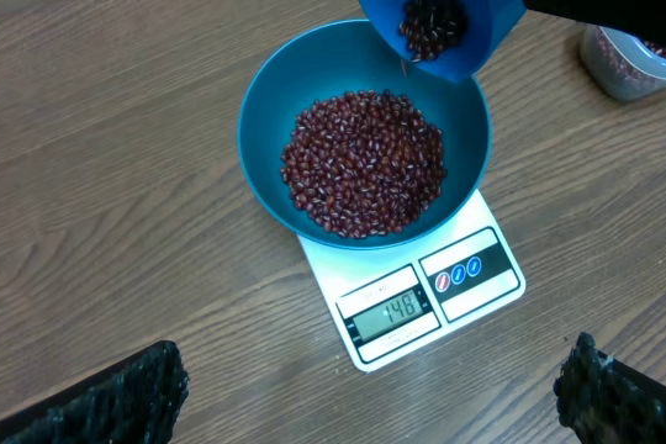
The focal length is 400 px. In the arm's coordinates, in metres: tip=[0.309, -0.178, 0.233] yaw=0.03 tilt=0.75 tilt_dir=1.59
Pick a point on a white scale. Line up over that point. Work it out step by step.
White scale: at (407, 291)
Going straight down, the gripper lands at: (374, 351)
Error right in the picture ≈ 0.026 m
Error up in the picture ≈ 0.045 m
Picture right, in the arm's axes = (cos(yaw), sin(yaw)) = (cos(0.03), sin(0.03)) = (1.000, 0.030)
Picture up, in the arm's axes = (-sin(yaw), cos(yaw)) = (-0.030, 1.000)
Move = error right · picture right + error up · picture up = 0.026 · (1.000, 0.030) + 0.045 · (-0.030, 1.000) = (0.025, 0.046) m
Target = tip + move = (0.309, -0.178) + (0.025, 0.046) = (0.334, -0.132) m
Distance to move = √(0.025² + 0.046²) = 0.052 m
Lined up to begin with (within 0.02 m)? 0.052 ≥ 0.02, so no
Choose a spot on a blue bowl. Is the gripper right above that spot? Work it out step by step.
Blue bowl: at (338, 59)
Going straight down, the gripper lands at: (374, 351)
Error right in the picture ≈ -0.031 m
Error up in the picture ≈ 0.216 m
Picture right, in the arm's axes = (cos(yaw), sin(yaw)) = (cos(0.03), sin(0.03)) = (1.000, 0.030)
Picture up, in the arm's axes = (-sin(yaw), cos(yaw)) = (-0.030, 1.000)
Move = error right · picture right + error up · picture up = -0.031 · (1.000, 0.030) + 0.216 · (-0.030, 1.000) = (-0.037, 0.215) m
Target = tip + move = (0.309, -0.178) + (-0.037, 0.215) = (0.272, 0.037) m
Distance to move = √((-0.037)² + 0.215²) = 0.218 m
Lined up (within 0.02 m)? 0.218 ≥ 0.02, so no
